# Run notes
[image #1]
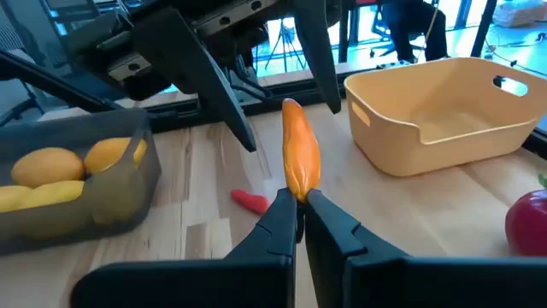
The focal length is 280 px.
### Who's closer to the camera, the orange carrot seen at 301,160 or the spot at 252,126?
orange carrot seen at 301,160

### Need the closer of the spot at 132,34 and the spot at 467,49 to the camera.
spot at 132,34

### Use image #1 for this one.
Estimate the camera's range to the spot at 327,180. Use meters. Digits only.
0.322

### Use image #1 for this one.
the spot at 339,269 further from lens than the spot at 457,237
no

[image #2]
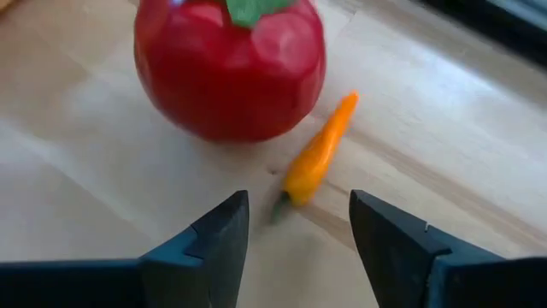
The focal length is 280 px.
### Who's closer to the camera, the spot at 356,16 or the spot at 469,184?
spot at 469,184

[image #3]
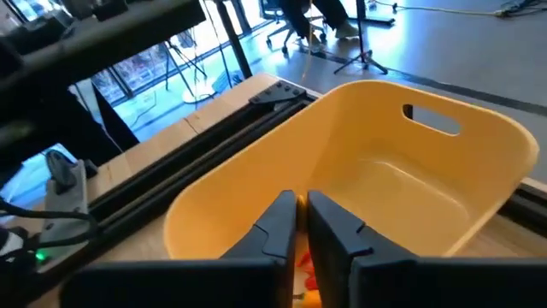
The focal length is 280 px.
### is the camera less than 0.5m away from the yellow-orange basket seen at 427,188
yes

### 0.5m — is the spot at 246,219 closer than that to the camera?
yes

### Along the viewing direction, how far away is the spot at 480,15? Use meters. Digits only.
2.246

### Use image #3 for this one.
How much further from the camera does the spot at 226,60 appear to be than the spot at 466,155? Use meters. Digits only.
2.728

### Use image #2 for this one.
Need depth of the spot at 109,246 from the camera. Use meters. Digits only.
0.114

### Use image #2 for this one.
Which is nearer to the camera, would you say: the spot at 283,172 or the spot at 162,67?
spot at 162,67

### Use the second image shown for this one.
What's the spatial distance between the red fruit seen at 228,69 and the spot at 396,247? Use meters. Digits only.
0.066

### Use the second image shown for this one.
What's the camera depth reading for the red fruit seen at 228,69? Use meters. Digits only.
0.077

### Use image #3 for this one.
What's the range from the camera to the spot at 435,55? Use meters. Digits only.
2.021

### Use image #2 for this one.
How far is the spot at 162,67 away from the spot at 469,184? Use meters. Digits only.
0.139

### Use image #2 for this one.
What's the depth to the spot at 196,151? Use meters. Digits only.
0.128

